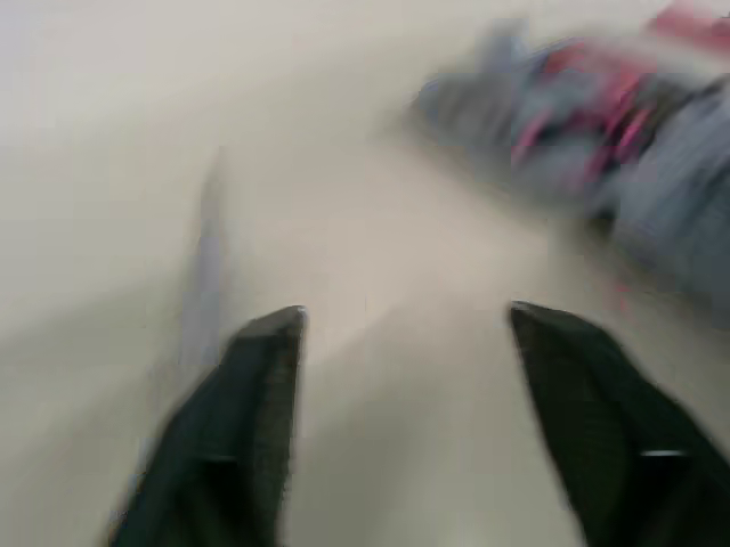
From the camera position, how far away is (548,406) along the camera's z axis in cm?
8.3

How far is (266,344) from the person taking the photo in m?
0.075

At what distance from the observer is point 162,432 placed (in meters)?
0.062

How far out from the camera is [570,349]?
7.5 cm

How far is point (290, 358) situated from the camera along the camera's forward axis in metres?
0.084

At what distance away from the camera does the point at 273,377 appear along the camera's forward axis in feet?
0.230

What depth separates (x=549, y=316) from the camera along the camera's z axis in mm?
89

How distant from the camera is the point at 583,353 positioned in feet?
0.236

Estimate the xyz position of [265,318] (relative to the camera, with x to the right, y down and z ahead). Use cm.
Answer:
(-2.0, 0.7, 8.8)

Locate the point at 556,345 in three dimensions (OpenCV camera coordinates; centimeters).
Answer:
(3.3, 1.2, 8.1)

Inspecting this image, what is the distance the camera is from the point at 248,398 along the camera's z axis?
6.3 centimetres
